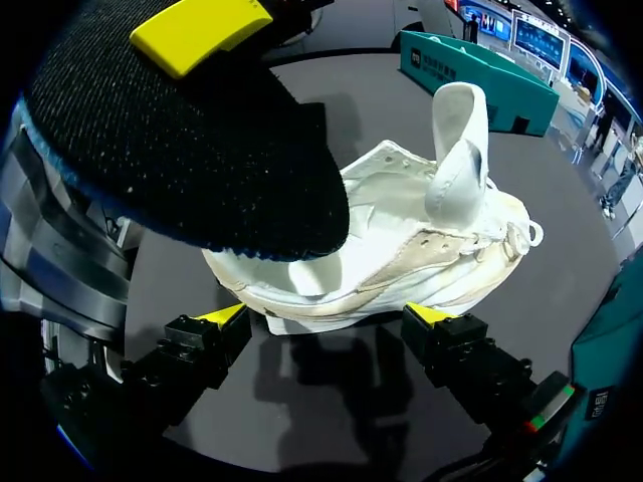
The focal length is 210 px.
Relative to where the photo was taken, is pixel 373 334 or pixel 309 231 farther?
pixel 373 334

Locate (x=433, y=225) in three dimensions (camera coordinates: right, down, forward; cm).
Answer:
(4.9, -0.3, 8.7)

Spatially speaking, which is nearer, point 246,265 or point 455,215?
point 455,215

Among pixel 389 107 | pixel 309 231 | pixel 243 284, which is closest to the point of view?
pixel 309 231

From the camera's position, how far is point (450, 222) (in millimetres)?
88

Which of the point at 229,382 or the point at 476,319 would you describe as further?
the point at 229,382

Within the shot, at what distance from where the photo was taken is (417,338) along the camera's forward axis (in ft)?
0.289

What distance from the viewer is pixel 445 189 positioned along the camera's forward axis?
71 mm

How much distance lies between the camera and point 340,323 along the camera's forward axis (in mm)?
164

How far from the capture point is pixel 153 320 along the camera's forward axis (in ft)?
0.643

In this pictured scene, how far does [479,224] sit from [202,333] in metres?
0.146

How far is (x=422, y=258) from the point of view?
0.316 feet

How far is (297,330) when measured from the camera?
169 millimetres

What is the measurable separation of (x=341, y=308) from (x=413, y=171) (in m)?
0.096

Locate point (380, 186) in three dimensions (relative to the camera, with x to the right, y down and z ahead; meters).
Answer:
(0.038, -0.031, 0.139)

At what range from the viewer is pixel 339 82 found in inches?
17.62

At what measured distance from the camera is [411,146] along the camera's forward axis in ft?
0.928

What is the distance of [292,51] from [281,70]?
177.3 cm

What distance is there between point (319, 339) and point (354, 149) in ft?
0.830

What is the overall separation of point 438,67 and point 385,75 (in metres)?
0.189

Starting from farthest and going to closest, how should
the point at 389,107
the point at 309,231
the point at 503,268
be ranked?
1. the point at 389,107
2. the point at 503,268
3. the point at 309,231

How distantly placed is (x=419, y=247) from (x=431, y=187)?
0.031 meters

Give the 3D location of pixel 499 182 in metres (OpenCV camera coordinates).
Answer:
(0.260, -0.074, 0.228)
